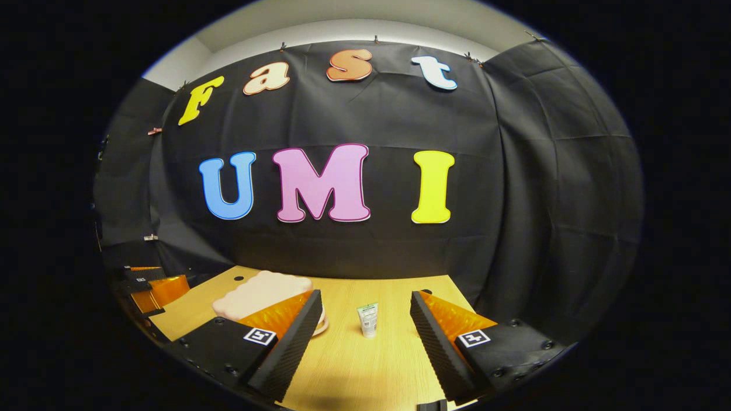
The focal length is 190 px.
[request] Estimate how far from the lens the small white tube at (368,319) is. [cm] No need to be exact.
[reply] Its depth is about 38 centimetres.
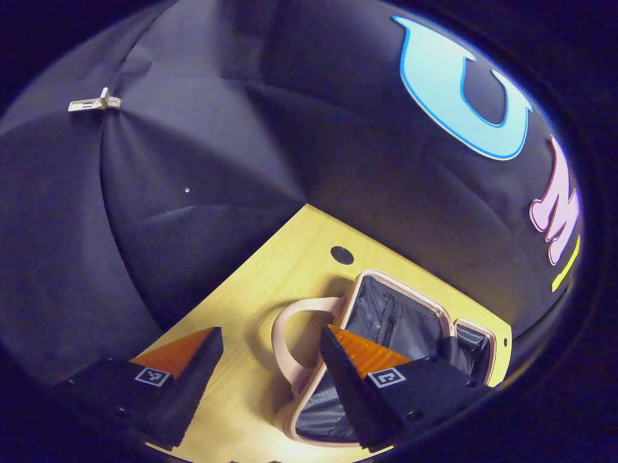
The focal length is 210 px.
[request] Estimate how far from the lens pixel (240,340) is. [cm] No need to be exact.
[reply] Its depth is about 21 centimetres.
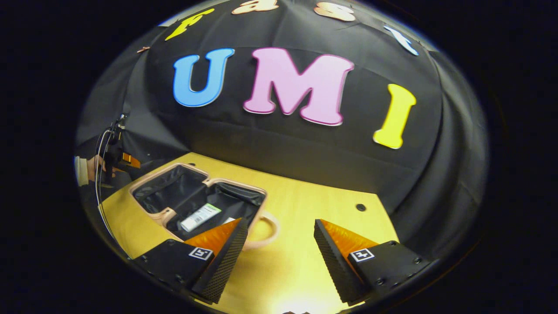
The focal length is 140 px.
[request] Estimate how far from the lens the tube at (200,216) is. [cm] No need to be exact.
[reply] Its depth is about 34 centimetres.
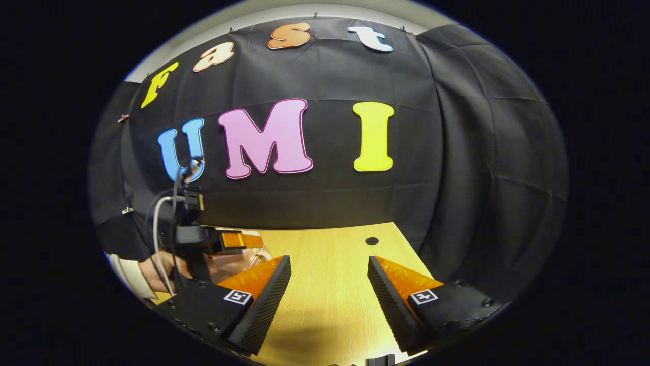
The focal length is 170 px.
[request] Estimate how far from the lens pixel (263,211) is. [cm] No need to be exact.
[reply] Its depth is about 67 centimetres.
